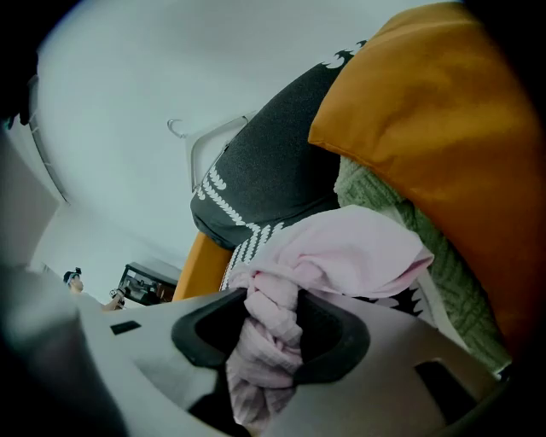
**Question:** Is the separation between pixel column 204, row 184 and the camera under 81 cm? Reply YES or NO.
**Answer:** YES

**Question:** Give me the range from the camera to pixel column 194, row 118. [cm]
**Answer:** 29.7

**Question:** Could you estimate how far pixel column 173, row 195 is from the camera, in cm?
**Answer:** 55.1

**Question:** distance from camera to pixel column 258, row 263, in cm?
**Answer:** 9.5

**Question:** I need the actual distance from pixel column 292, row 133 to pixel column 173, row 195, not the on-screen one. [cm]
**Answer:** 62.3

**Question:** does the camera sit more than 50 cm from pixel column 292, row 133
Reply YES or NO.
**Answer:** NO

